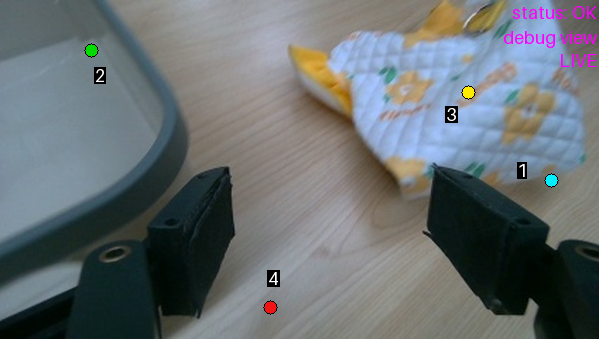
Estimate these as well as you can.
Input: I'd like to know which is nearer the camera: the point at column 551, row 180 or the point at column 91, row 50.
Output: The point at column 551, row 180 is closer.
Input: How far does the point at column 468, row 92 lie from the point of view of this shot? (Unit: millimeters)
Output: It's about 154 mm away.
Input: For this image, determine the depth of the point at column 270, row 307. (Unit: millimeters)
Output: 157 mm or so.
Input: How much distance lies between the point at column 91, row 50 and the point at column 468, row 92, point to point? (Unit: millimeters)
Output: About 296 mm apart.
